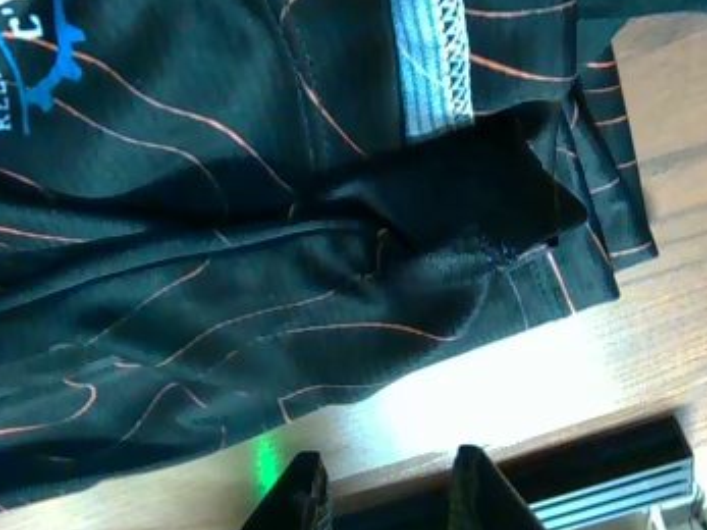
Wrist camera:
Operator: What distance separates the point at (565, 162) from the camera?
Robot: Approximately 14.7 cm.
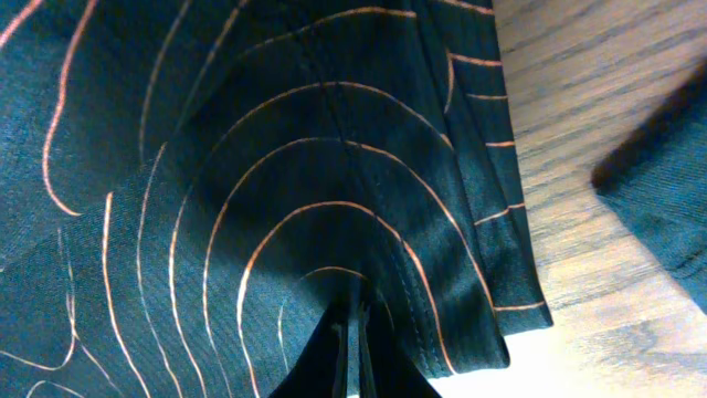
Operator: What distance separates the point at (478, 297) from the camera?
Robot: Approximately 9.1 cm.
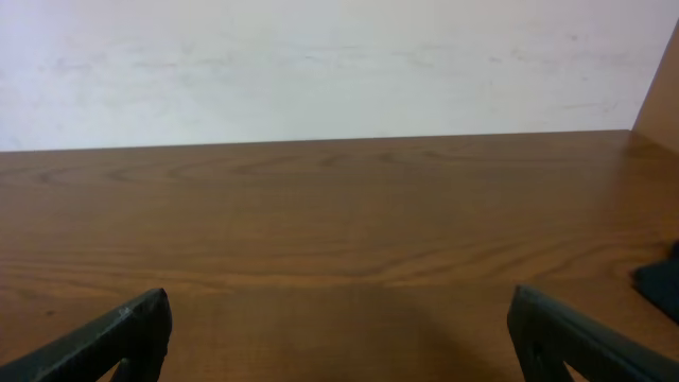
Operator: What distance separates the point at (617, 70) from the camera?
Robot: Approximately 57.4 cm.
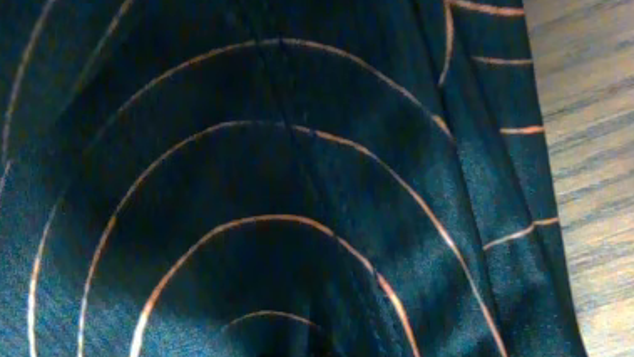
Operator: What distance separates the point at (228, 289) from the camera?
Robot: Approximately 8.6 cm.
